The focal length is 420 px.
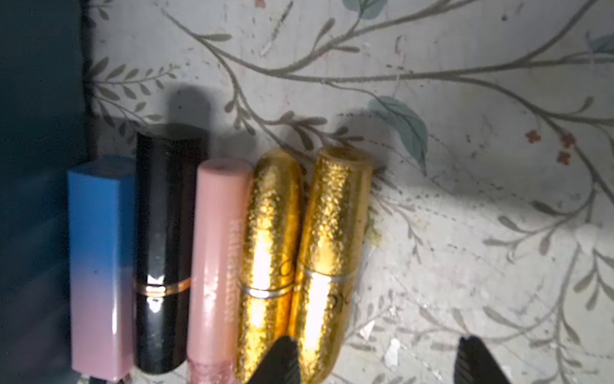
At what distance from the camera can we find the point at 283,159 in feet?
0.439

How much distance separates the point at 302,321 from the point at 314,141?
0.175 ft

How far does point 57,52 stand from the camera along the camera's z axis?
0.469 feet

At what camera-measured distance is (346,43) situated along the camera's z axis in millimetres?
127

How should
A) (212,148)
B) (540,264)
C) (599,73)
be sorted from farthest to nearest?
(212,148)
(540,264)
(599,73)

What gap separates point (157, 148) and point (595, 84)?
13.4cm

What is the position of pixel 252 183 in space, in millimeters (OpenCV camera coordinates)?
(-16, -3, 137)

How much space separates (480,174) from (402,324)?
5.6 cm

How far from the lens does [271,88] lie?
0.141 meters

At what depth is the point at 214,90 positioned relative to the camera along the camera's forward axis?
0.148 meters

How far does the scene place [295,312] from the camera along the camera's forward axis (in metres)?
0.144

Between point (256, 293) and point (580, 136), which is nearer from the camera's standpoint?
point (580, 136)

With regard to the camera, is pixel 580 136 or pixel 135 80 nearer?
pixel 580 136

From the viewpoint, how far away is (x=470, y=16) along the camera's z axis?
112 millimetres

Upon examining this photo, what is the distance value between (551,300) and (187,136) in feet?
0.418

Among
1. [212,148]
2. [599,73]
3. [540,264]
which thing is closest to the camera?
[599,73]

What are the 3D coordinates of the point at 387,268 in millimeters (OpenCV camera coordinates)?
(28, 24, 145)

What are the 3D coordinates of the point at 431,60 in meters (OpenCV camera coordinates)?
(0.038, -0.037, 0.120)

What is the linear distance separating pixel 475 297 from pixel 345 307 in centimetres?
4.3

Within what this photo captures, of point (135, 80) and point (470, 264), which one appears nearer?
point (470, 264)

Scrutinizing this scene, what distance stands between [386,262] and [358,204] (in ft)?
0.088

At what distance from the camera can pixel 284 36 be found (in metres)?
0.134

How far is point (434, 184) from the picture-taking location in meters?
0.131
